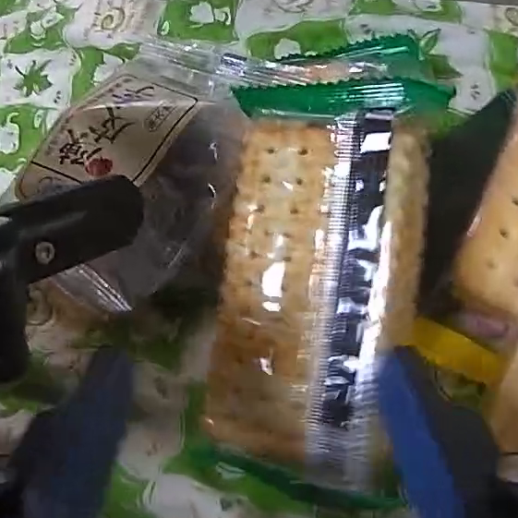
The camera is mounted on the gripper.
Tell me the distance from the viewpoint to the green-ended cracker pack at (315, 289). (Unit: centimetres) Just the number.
13.4

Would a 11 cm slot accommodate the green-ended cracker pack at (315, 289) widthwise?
yes

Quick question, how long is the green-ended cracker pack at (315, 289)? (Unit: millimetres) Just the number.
92

